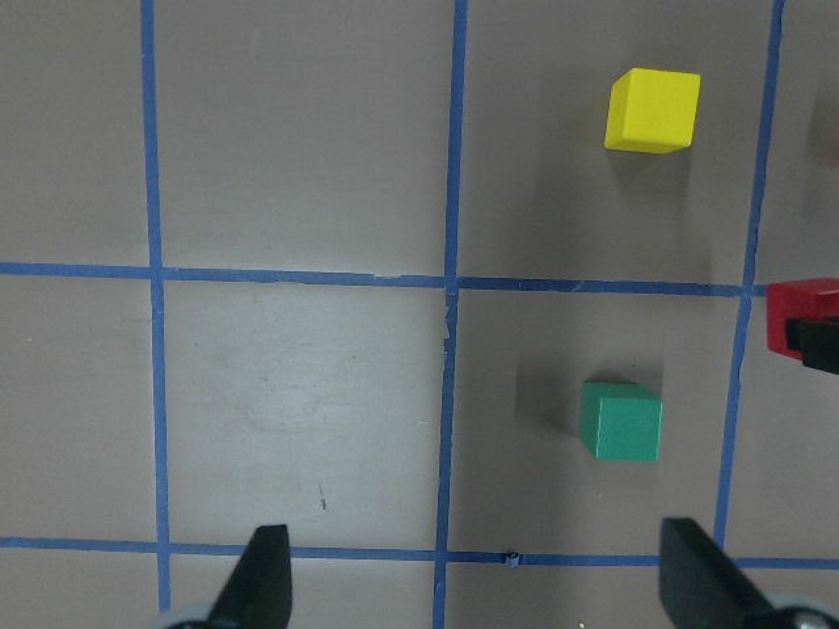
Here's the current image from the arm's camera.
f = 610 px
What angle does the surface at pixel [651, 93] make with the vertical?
88 deg
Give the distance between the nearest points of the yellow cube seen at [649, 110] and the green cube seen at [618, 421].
179 mm
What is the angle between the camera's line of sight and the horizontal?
82 deg
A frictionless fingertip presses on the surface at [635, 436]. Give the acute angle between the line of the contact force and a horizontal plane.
89 deg
